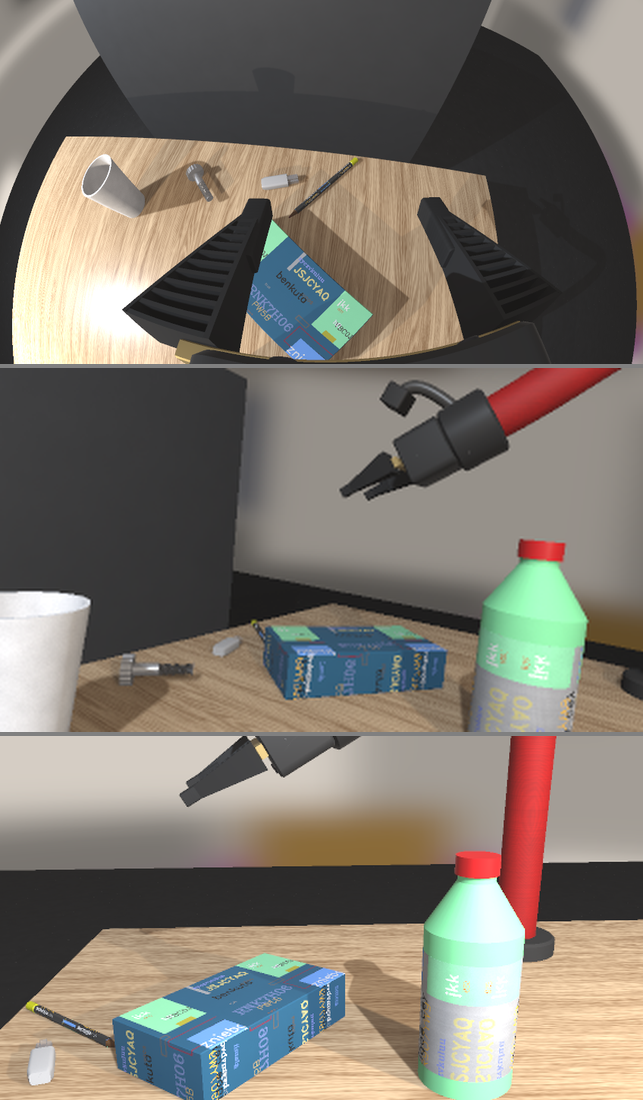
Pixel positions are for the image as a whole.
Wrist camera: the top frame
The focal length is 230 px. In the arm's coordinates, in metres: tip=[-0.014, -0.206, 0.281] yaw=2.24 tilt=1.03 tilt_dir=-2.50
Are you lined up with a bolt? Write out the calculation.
Bolt: pixel (197, 174)
Where the gripper would land if it went straight down: (325, 267)
Error right in the picture ≈ -0.197 m
Error up in the picture ≈ 0.120 m
Picture right, in the arm's axes = (cos(yaw), sin(yaw)) = (cos(2.24), sin(2.24)) = (-0.620, 0.784)
Picture up, in the arm's axes = (-sin(yaw), cos(yaw)) = (-0.784, -0.620)
Move = error right × picture right + error up × picture up = -0.197 × (-0.620, 0.784) + 0.120 × (-0.784, -0.620) = (0.028, -0.229) m
Target = tip + move = (-0.014, -0.206) + (0.028, -0.229) = (0.014, -0.435) m
Length of the move = √(0.028² + (-0.229)²) = 0.231 m
Lined up (within 0.02 m)? 0.231 ≥ 0.02, so no
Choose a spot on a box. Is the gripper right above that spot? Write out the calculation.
Box: pixel (302, 302)
Where the gripper would land if it went straight down: (325, 267)
Error right in the picture ≈ -0.027 m
Error up in the picture ≈ -0.046 m
Picture right, in the arm's axes = (cos(yaw), sin(yaw)) = (cos(2.24), sin(2.24)) = (-0.620, 0.784)
Picture up, in the arm's axes = (-sin(yaw), cos(yaw)) = (-0.784, -0.620)
Move = error right × picture right + error up × picture up = -0.027 × (-0.620, 0.784) + (-0.046) × (-0.784, -0.620) = (0.053, 0.007) m
Target = tip + move = (-0.014, -0.206) + (0.053, 0.007) = (0.039, -0.199) m
Length of the move = √(0.053² + 0.007²) = 0.053 m
Lined up (within 0.02 m)? 0.053 ≥ 0.02, so no
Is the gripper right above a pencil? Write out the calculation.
Pencil: pixel (324, 187)
Where the gripper would land if it went straight down: (325, 267)
Error right in the picture ≈ -0.004 m
Error up in the picture ≈ 0.110 m
Picture right, in the arm's axes = (cos(yaw), sin(yaw)) = (cos(2.24), sin(2.24)) = (-0.620, 0.784)
Picture up, in the arm's axes = (-sin(yaw), cos(yaw)) = (-0.784, -0.620)
Move = error right × picture right + error up × picture up = -0.004 × (-0.620, 0.784) + 0.110 × (-0.784, -0.620) = (-0.084, -0.071) m
Target = tip + move = (-0.014, -0.206) + (-0.084, -0.071) = (-0.098, -0.277) m
Length of the move = √((-0.084)² + (-0.071)²) = 0.110 m
Lined up (within 0.02 m)? 0.110 ≥ 0.02, so no
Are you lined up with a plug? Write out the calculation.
Plug: pixel (278, 181)
Where the gripper would land if it went straight down: (325, 267)
Error right in the picture ≈ -0.067 m
Error up in the picture ≈ 0.115 m
Picture right, in the arm's axes = (cos(yaw), sin(yaw)) = (cos(2.24), sin(2.24)) = (-0.620, 0.784)
Picture up, in the arm's axes = (-sin(yaw), cos(yaw)) = (-0.784, -0.620)
Move = error right × picture right + error up × picture up = -0.067 × (-0.620, 0.784) + 0.115 × (-0.784, -0.620) = (-0.049, -0.124) m
Target = tip + move = (-0.014, -0.206) + (-0.049, -0.124) = (-0.063, -0.330) m
Length of the move = √((-0.049)² + (-0.124)²) = 0.133 m
Lined up (within 0.02 m)? 0.133 ≥ 0.02, so no
